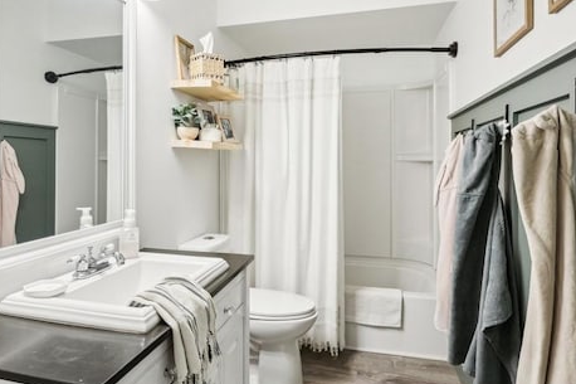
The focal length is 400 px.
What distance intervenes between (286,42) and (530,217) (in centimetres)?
253

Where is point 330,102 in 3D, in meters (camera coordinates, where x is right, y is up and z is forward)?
(0.26, 0.57, 2.52)

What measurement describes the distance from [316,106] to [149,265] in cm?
146

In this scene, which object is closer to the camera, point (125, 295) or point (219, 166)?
point (125, 295)

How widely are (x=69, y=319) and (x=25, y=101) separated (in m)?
0.71

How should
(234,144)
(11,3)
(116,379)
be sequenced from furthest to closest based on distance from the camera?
1. (234,144)
2. (11,3)
3. (116,379)

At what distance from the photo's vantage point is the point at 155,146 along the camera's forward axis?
195cm

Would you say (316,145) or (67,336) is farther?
(316,145)

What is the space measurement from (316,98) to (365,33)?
0.85 metres

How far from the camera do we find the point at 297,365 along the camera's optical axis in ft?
7.53

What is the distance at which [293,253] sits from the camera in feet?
8.56

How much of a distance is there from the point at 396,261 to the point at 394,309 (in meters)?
0.93

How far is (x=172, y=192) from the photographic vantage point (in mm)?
2134

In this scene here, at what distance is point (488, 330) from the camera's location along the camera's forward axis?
1.29m

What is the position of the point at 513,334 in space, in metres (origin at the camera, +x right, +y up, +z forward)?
(0.68, -0.43, 1.30)

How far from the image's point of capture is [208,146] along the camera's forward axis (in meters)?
2.15

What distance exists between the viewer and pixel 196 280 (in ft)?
4.31

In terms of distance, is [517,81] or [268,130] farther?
[268,130]

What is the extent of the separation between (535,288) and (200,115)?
1.73 m

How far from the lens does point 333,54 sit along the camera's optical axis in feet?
8.17

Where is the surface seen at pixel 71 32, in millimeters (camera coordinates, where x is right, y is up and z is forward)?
(-811, 597, 1384)

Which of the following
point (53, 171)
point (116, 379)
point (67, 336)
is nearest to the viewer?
point (116, 379)

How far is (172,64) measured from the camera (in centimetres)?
209
